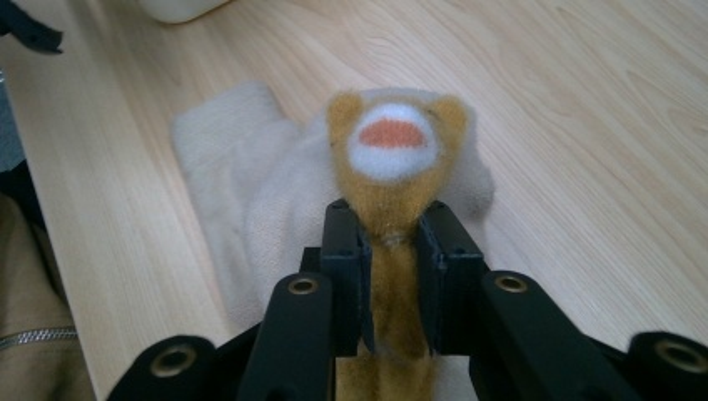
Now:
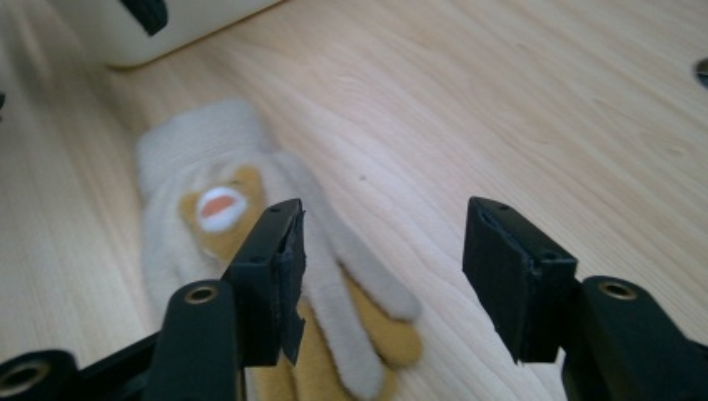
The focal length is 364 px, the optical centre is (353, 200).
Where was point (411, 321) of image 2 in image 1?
hidden
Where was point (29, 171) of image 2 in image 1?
[97, 120]
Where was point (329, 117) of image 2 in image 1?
[359, 80]
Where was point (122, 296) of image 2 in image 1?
[178, 232]
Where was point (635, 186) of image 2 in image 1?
[650, 163]
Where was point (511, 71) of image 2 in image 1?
[545, 37]
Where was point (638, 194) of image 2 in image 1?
[651, 172]
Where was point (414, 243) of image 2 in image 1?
hidden
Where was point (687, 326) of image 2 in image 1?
[668, 296]
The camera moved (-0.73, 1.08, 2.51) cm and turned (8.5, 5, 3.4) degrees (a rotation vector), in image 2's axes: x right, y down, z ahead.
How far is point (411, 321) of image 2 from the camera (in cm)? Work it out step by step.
Same point in image 1: hidden, so can't triangulate
Depth ≈ 19.4 cm
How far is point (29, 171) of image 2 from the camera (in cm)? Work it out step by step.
Same point in image 1: (97, 120)
Lens distortion: small
Corrected for the turn = (97, 120) rotated by (-8.5, -5, -3.4) degrees = (49, 189)
Shift in x = 49 - 29 = 20 px
Pixels from centre = 49 - 353 = -304 px
Depth = (focal length · move right - pixels from centre · move ahead) / shift = (364 · (-0.73) - (-304) · 2.51) / 20 = (-265.72 - (-763.04)) / 20 = 497.32 / 20 = 24.9 cm
